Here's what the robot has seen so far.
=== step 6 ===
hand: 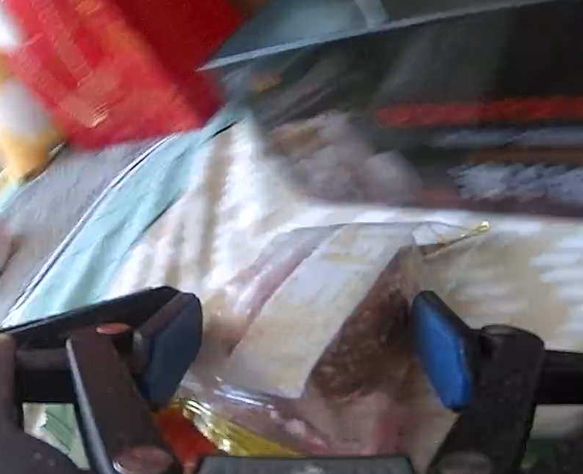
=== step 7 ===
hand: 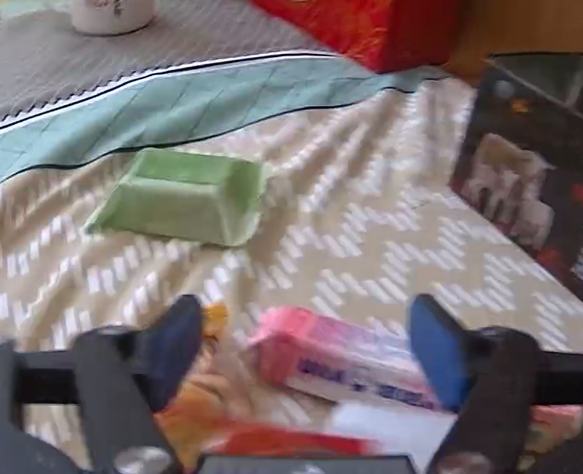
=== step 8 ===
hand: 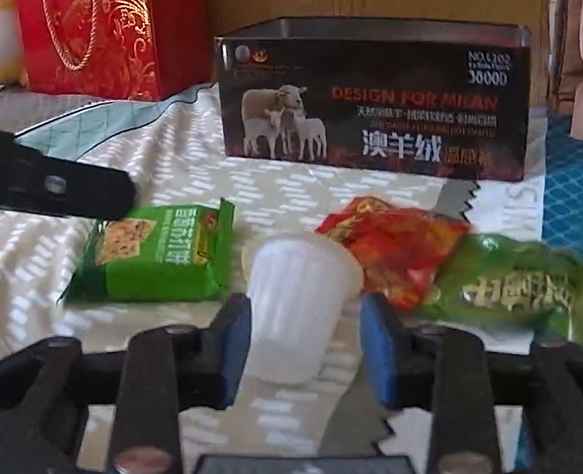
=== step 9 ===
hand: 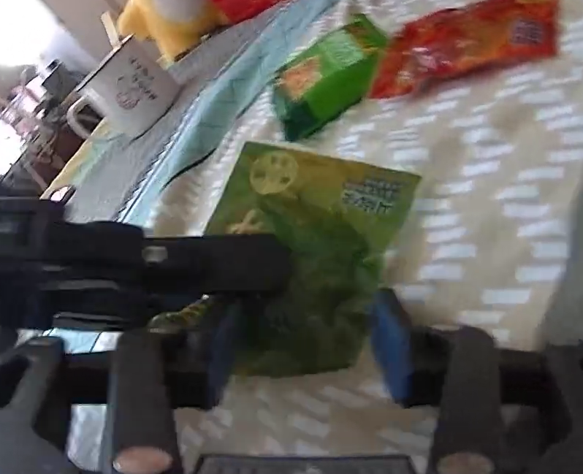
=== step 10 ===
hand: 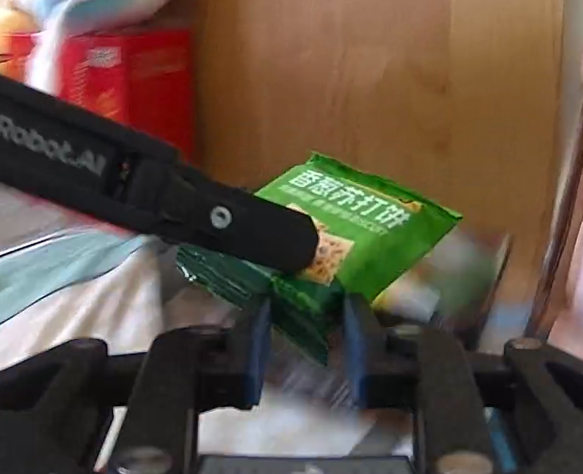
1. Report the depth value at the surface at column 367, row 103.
It's 44.5 cm away.
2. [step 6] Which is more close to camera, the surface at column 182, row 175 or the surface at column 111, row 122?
The nearer one is the surface at column 182, row 175.
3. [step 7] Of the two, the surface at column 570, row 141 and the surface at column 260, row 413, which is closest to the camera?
the surface at column 260, row 413
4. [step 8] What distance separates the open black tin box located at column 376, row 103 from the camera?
Roughly 31.8 cm from the viewpoint.
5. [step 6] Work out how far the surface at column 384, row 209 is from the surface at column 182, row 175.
Roughly 18.4 cm.
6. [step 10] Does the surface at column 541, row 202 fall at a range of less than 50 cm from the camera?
yep
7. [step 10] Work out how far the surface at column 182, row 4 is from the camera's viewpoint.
It's 50.7 cm away.
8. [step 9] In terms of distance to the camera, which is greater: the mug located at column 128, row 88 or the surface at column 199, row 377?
Farther: the mug located at column 128, row 88
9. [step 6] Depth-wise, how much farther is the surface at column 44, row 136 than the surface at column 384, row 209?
It's 30.8 cm farther away.
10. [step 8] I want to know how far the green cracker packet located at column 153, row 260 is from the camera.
I'd estimate 23.3 cm.
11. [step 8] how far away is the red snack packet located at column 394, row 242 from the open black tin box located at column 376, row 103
Around 11.4 cm, point to point.
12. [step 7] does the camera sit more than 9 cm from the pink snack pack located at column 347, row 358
yep
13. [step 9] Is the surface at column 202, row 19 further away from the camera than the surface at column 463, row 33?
yep
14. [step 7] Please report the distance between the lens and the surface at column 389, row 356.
I'd say 18.9 cm.
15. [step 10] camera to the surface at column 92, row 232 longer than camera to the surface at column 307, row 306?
yep
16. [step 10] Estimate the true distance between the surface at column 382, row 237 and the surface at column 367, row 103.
Close to 31.5 cm.
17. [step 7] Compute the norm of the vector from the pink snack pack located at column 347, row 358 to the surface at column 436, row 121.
Roughly 24.1 cm in a straight line.
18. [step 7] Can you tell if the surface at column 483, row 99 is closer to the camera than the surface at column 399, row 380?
nope
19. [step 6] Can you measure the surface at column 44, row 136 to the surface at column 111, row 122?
Roughly 13.2 cm in a straight line.
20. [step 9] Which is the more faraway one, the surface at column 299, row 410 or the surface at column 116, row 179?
Probably the surface at column 116, row 179.
